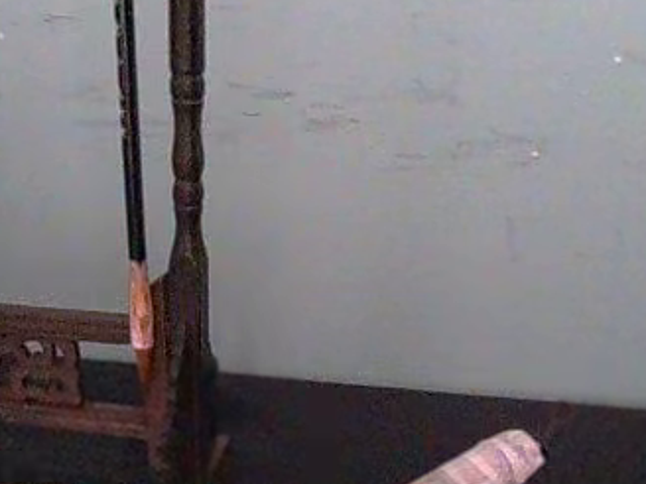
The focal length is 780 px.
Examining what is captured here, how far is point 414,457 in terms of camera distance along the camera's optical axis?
420mm

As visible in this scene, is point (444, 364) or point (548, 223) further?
point (444, 364)

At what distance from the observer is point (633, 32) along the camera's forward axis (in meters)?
0.420

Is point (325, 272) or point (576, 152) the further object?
point (325, 272)

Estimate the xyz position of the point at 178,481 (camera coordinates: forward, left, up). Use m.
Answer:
(0.324, 0.062, -0.103)

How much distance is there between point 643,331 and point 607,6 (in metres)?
0.188

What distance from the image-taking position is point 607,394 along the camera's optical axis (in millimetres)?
485

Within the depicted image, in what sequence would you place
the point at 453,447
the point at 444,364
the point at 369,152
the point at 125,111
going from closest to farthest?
the point at 125,111, the point at 453,447, the point at 369,152, the point at 444,364

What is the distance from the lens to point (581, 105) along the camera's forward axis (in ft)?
1.424

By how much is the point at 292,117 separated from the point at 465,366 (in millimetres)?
189

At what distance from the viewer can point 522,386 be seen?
490 mm

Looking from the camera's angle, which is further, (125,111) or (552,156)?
(552,156)

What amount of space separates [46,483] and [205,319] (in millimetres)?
135

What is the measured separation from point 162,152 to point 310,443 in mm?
195

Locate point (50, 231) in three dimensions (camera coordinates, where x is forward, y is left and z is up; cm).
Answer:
(50.1, 17.7, 0.7)

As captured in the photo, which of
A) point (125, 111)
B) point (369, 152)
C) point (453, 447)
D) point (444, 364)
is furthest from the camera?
point (444, 364)

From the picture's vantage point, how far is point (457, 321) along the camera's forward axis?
0.483 meters

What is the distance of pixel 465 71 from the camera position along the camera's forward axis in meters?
0.437

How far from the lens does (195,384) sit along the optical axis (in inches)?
12.85

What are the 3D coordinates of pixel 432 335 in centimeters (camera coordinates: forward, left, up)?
(48.8, -6.8, -6.0)

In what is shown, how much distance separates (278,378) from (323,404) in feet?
0.142

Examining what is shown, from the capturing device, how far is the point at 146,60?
18.04 inches

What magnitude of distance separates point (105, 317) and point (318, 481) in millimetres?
146
